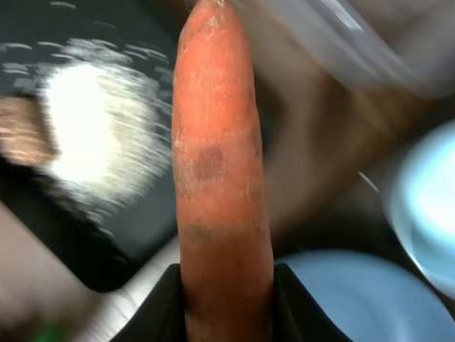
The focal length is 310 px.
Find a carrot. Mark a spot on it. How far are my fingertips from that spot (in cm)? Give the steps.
Where the fingertips would meet: pixel (228, 281), depth ~ 9.5 cm
Carrot: pixel (217, 162), depth ~ 8.0 cm
Forward = object depth - fingertip depth = 8.0 - 9.5 = -1.5 cm
Right of the fingertips ~ -0.3 cm
Down from the fingertips ~ -3.6 cm
Total distance = sqrt(forward**2 + right**2 + down**2) = sqrt((-1.5)**2 + (-0.3)**2 + (-3.6)**2) = 3.9 cm
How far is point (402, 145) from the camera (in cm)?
25.3
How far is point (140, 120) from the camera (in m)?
0.25
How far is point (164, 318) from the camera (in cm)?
6.2
